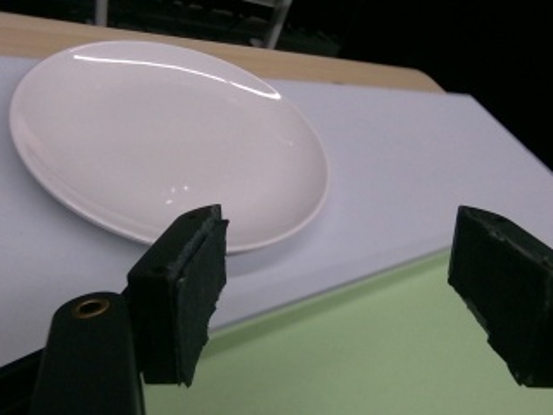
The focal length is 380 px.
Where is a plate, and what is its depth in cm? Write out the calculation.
Location: (156, 134)
Endpoints: (11, 128), (326, 160)
Span in pixels = √((326 - 11)² + (160 - 128)²) = 317 px
Real span ≈ 20.1 cm
Depth = focal length · real span / span in pixels = 380 · 20.1 / 317 = 24.1 cm
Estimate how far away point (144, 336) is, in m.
0.069
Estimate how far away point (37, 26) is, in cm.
32.1
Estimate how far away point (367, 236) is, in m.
0.288
